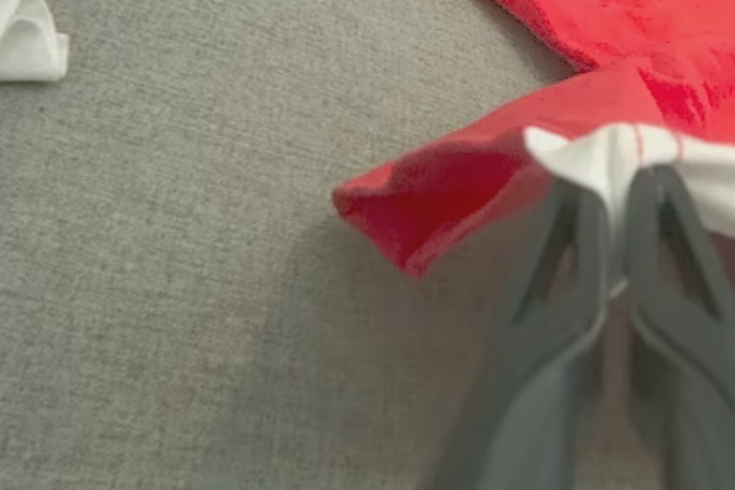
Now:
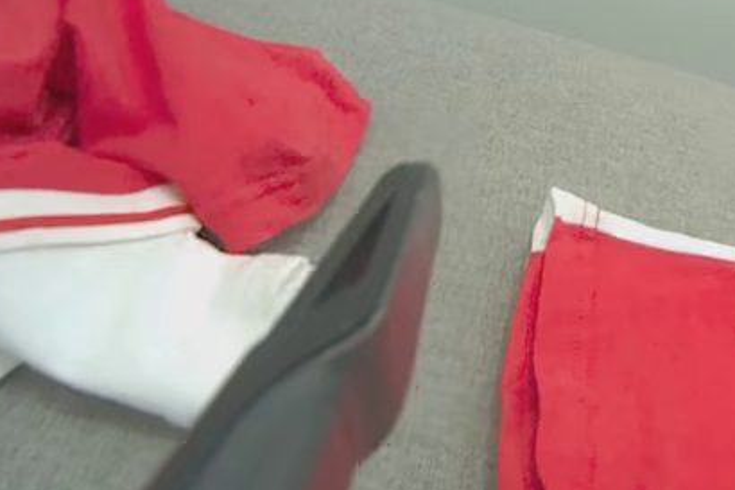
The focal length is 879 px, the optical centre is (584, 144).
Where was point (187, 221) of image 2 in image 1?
out of view
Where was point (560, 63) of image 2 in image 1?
out of view
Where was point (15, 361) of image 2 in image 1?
out of view
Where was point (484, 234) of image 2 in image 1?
out of view
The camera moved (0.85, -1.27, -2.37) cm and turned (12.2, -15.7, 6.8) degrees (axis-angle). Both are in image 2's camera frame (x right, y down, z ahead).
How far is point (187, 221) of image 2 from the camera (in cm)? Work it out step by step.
In image 1: out of view, so can't triangulate
Depth by eye ≈ 24.6 cm
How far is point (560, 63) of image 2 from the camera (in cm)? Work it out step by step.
In image 1: out of view, so can't triangulate
Depth by eye ≈ 43.8 cm
